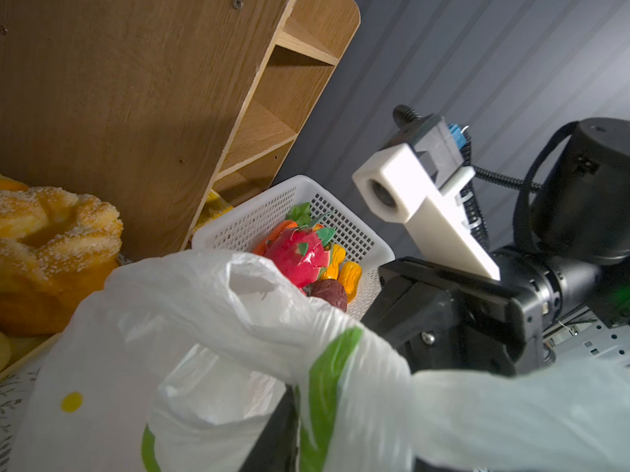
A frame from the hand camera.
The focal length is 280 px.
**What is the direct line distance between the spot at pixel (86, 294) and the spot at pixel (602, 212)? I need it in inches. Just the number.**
15.8

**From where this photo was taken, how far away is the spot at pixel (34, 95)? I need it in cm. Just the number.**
32.9

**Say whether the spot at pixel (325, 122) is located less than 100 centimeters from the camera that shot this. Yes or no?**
Yes

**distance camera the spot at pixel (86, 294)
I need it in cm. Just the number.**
28.9

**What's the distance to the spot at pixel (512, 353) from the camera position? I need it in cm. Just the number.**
12.0

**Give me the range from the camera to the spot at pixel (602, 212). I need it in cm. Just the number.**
13.0

